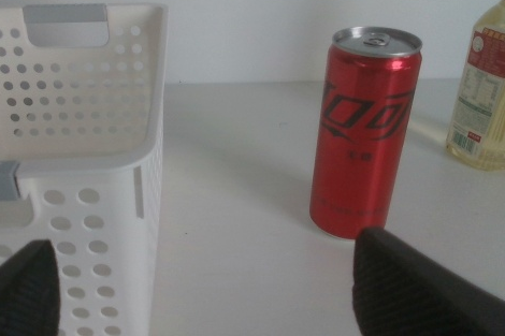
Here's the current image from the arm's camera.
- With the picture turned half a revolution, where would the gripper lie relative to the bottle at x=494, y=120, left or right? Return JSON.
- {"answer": "right"}
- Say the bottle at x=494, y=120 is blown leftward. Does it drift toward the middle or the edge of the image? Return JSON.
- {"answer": "the middle"}
